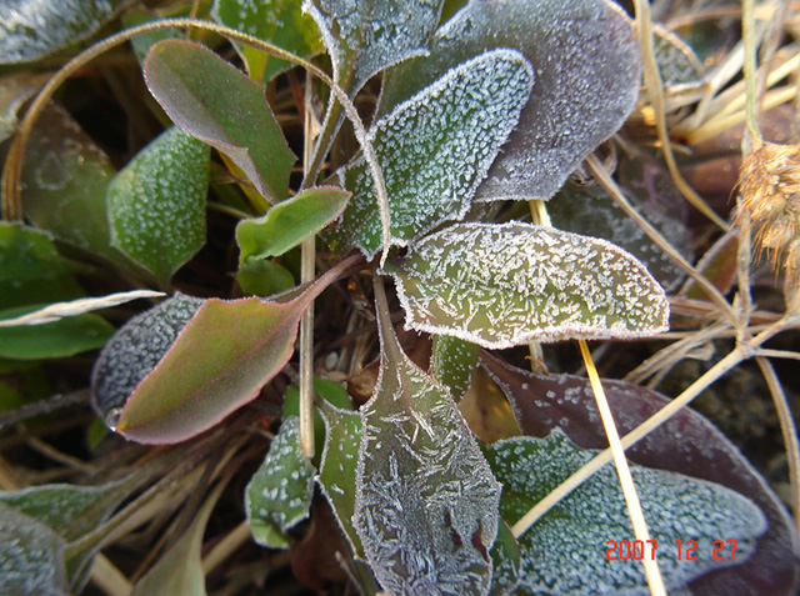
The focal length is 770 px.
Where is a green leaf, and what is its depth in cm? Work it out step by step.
Location: (423, 484)
Edges: (383, 304), (443, 591)
Size in the image = sqrt((443 - 383)^2 + (591 - 304)^2) = 293 px
True size: about 4.2 cm
Distance = focal length * true size / size in the image = 770 * 4.2 / 293 = 11.0 cm
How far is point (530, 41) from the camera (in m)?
0.120
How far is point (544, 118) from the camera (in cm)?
12.1
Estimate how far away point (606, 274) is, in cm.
10.5
